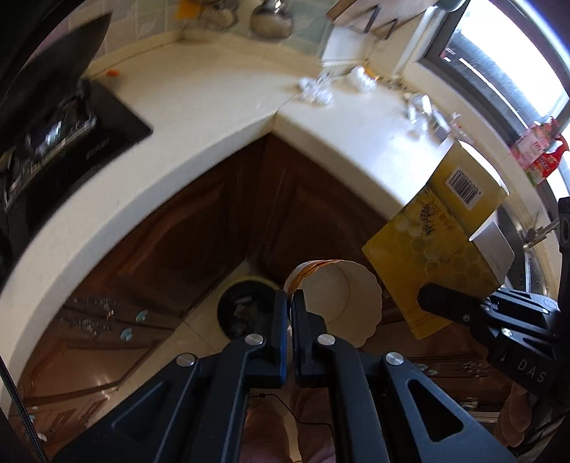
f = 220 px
The cream stone counter at (200, 107) has a depth from the camera of 247 mm.
Of the surface at (153, 243) and the surface at (248, 164), the one with the larger depth is the surface at (248, 164).
The real-world distance between the cream stone counter at (200, 107) and the surface at (350, 169) is approximately 223 mm.
Of the two, the surface at (284, 328) and the surface at (350, 169), the one nearest the camera is the surface at (284, 328).
